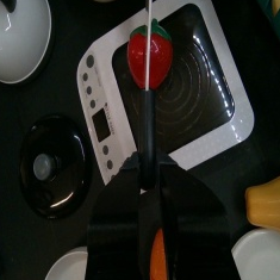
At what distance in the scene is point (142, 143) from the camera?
122mm

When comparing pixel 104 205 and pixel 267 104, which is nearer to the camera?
pixel 104 205

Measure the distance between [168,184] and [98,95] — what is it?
6.35 inches

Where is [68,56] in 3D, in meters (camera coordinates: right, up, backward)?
(-0.105, 0.092, -0.272)

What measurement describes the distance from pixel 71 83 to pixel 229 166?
0.228m

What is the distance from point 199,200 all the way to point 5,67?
0.280 meters

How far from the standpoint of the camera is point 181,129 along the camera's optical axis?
212 mm

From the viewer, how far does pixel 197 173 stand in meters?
0.232

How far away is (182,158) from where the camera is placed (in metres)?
0.207

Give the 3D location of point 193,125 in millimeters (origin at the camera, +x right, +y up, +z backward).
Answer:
(60, 12, -210)

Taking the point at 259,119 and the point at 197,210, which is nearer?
the point at 197,210

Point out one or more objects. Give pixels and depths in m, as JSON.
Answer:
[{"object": "white board", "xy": [104, 101], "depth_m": 0.227}]

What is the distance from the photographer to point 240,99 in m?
0.202

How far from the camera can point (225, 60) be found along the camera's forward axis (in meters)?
0.208

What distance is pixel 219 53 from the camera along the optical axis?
0.210 m

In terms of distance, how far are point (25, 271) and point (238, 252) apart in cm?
28.1

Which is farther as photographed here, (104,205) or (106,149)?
(106,149)

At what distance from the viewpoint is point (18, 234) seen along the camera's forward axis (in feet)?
0.867
